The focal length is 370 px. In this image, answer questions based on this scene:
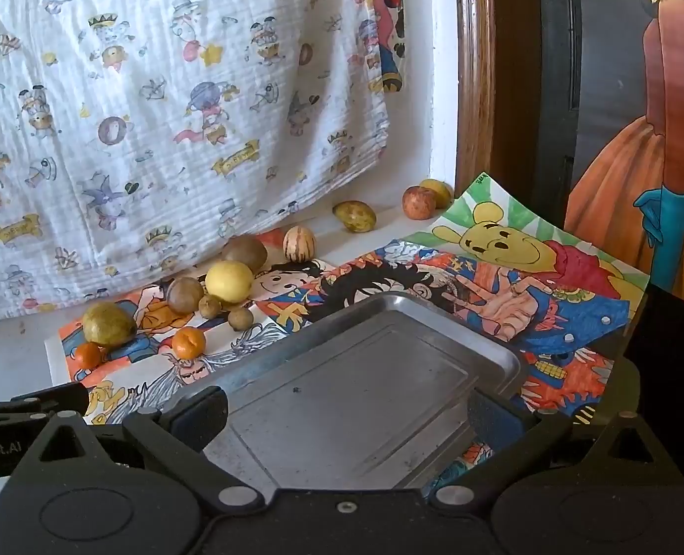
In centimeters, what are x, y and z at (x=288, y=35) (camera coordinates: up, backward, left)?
(33.5, -43.0, 7.4)

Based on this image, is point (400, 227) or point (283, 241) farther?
point (400, 227)

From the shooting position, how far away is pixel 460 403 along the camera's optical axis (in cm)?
30.8

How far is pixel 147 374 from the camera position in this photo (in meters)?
0.34

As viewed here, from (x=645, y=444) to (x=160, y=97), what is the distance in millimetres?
499

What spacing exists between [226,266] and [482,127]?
51.7cm

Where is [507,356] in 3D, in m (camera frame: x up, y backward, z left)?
(-0.077, -0.338, -0.165)

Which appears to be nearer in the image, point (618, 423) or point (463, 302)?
point (618, 423)

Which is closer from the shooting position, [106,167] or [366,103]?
[106,167]

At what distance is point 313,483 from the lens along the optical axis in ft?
0.81

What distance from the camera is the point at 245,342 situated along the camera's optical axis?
395mm

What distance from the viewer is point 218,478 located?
58 mm

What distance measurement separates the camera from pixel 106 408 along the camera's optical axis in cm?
29.3

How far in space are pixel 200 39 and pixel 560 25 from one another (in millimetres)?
726

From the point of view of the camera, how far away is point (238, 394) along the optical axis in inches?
12.81

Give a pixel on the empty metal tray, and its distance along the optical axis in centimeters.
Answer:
(392, 315), 42.7 centimeters

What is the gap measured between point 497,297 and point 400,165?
1.244 feet

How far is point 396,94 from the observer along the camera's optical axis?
63.2 centimetres
